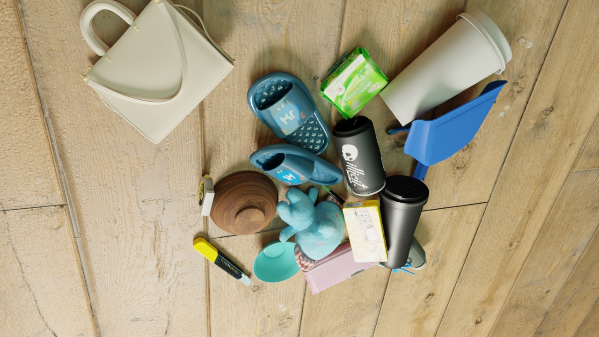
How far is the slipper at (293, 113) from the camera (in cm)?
79.0
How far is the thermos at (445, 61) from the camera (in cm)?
80.4
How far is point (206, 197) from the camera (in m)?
0.804
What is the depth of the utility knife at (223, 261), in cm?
95.3
